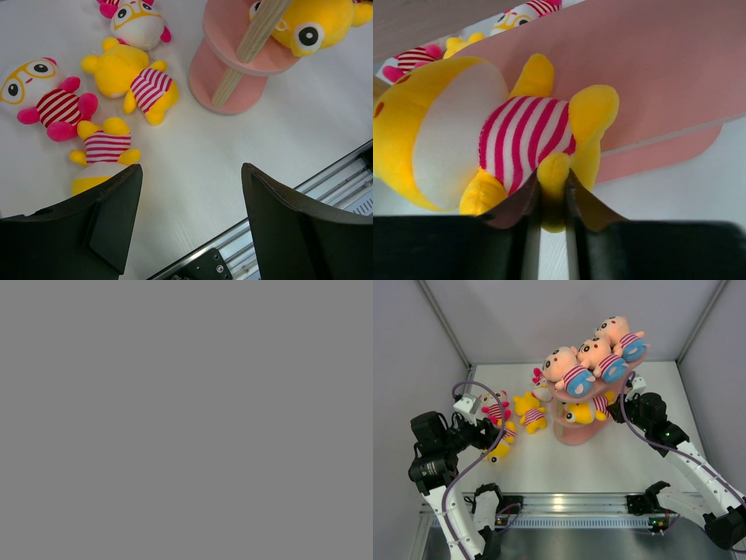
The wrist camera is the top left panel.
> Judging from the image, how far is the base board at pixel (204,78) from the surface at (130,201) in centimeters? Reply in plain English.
The straight-line distance between the base board at pixel (204,78) and the surface at (130,201) is 43 cm.
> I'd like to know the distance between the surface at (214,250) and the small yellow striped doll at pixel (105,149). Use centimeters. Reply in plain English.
The Euclidean distance from the surface at (214,250) to the small yellow striped doll at pixel (105,149) measures 28 cm.
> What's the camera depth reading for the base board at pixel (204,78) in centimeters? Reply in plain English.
In this image, the depth of the base board at pixel (204,78) is roughly 51 cm.
